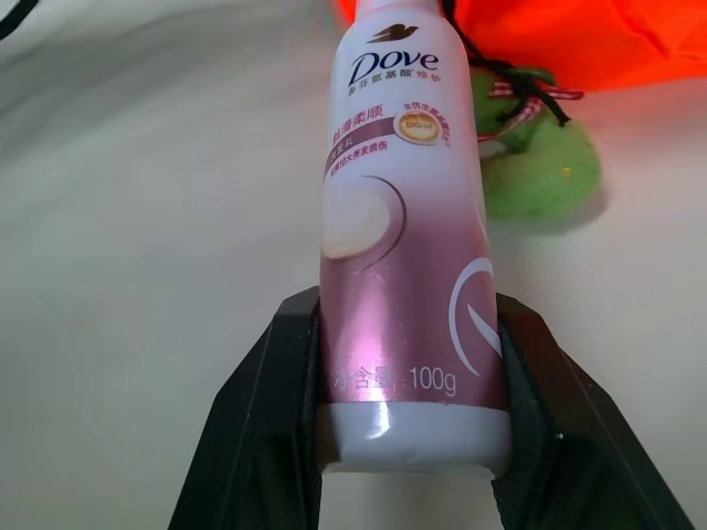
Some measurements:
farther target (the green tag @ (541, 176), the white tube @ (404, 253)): The green tag
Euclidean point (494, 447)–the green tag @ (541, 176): 10.3 cm
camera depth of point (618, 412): 6.1 cm
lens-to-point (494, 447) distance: 6.4 cm
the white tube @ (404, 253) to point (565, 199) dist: 9.2 cm
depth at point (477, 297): 7.3 cm
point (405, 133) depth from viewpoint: 8.7 cm
